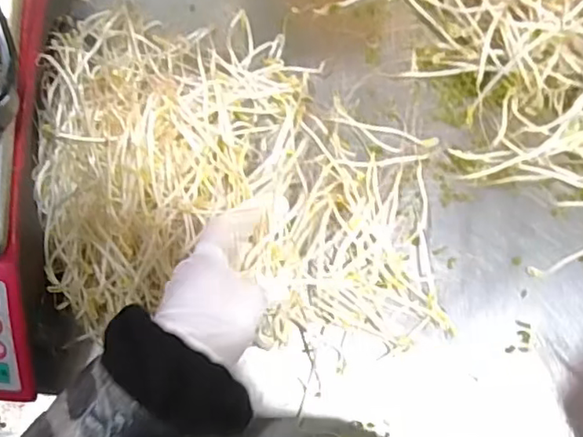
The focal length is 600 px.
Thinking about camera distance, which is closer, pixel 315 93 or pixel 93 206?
pixel 93 206

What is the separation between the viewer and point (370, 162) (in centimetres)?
43.7

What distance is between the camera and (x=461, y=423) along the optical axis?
401mm

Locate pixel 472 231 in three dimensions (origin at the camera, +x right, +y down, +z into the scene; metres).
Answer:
(0.121, 0.012, 0.432)

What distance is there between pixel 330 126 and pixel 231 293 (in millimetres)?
163

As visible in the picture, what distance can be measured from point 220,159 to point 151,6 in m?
0.136

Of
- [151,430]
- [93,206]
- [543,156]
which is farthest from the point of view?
[543,156]

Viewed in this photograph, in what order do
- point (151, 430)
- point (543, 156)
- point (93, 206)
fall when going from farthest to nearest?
1. point (543, 156)
2. point (93, 206)
3. point (151, 430)

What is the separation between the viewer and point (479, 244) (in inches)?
16.91

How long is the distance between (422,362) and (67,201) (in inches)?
10.44

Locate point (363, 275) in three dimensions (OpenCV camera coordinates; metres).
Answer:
(0.047, 0.041, 0.415)

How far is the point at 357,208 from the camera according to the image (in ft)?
1.395

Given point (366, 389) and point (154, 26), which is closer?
point (366, 389)

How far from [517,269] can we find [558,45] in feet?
0.478

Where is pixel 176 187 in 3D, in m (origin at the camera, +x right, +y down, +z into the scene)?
(-0.078, -0.020, 0.405)

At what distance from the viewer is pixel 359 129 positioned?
0.446 metres

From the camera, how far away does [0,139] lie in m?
0.325

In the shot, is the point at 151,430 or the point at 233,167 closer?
the point at 151,430

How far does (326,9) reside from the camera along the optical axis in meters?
0.470

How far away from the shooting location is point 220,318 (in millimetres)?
329

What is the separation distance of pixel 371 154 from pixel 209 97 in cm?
11.9

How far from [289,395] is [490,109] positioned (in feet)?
0.782

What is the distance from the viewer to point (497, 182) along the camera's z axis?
43.9 centimetres
